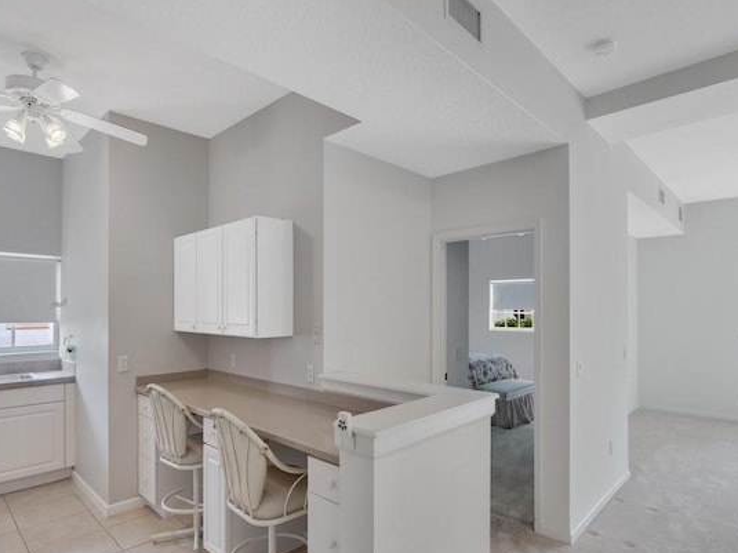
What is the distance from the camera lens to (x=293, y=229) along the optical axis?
322 cm

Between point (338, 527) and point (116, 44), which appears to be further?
point (116, 44)

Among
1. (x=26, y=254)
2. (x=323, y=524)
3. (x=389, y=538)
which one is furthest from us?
(x=26, y=254)

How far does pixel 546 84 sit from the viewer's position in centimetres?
260

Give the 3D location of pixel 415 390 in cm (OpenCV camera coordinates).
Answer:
(26, 64, 237)

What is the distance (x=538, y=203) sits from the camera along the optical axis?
3.05 meters

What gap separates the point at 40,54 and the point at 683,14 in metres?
3.64

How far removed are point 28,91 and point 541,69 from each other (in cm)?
291

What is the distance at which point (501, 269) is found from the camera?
792 cm

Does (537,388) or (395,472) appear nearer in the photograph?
(395,472)

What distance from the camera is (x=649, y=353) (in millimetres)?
6691

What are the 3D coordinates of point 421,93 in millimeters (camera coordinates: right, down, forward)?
(266, -916, 2199)

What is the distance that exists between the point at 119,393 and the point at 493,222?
3.26 meters

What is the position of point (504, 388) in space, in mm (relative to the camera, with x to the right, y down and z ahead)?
(1693, 1403, 5284)

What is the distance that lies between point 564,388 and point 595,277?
96 cm

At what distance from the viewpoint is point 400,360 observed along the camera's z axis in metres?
3.48

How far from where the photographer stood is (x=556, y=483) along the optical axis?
2.84m

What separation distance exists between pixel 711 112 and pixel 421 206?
208 cm

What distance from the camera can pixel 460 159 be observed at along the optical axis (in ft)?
10.8

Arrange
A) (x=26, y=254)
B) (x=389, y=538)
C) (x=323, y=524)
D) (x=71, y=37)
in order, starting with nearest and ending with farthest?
(x=389, y=538) → (x=323, y=524) → (x=71, y=37) → (x=26, y=254)

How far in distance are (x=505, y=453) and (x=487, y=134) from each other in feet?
10.9

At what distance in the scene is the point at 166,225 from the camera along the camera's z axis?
12.7ft

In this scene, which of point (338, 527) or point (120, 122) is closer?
point (338, 527)
